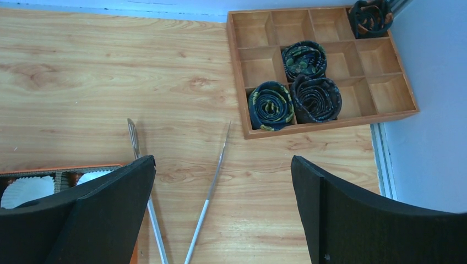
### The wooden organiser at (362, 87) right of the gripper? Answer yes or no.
Yes.

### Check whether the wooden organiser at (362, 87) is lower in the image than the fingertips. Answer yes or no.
No.

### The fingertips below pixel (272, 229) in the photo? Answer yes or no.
No.

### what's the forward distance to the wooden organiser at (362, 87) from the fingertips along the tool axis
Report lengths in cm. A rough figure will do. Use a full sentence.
The axial distance from the jaws to the wooden organiser at (362, 87) is 30cm.

